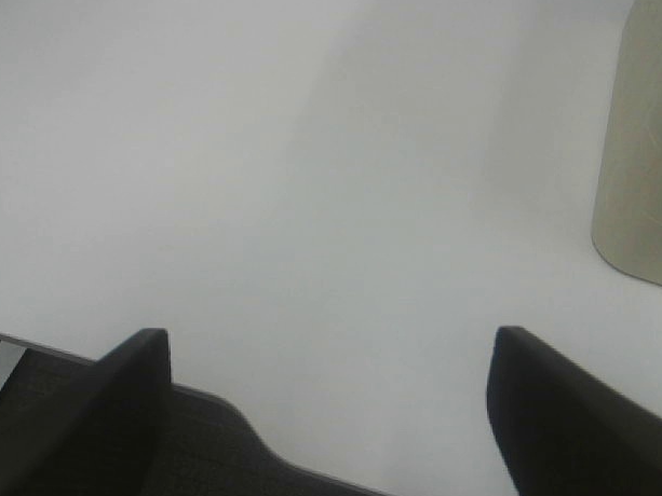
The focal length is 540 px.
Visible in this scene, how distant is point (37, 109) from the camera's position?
447mm

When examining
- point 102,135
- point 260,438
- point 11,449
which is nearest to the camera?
point 11,449

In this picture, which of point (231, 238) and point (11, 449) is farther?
point (231, 238)

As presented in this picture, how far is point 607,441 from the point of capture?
7.7 centimetres

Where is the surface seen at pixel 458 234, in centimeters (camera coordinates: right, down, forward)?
(9.1, -1.0, 38.6)

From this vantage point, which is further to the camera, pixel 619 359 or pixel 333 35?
pixel 333 35

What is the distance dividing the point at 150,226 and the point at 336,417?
0.611 ft

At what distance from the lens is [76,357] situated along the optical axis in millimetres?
337

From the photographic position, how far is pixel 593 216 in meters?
0.392

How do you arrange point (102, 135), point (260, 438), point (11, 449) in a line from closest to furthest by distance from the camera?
point (11, 449) → point (260, 438) → point (102, 135)

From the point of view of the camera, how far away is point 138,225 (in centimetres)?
38.6

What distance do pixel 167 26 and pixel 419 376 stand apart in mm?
392

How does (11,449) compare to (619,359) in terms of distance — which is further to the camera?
(619,359)

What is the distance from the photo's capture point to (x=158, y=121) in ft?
1.442

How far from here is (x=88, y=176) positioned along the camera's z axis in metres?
0.408

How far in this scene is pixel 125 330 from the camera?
0.345m

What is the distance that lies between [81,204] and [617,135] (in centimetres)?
38.7

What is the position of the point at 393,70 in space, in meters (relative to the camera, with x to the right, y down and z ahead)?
(0.056, -0.158, 0.474)

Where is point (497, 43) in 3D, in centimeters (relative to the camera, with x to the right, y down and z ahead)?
(15.3, -18.8, 49.4)

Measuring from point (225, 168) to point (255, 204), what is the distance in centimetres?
4.3

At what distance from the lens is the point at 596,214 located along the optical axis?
1.244 feet

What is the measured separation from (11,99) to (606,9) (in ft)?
1.806

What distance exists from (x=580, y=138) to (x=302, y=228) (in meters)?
0.237
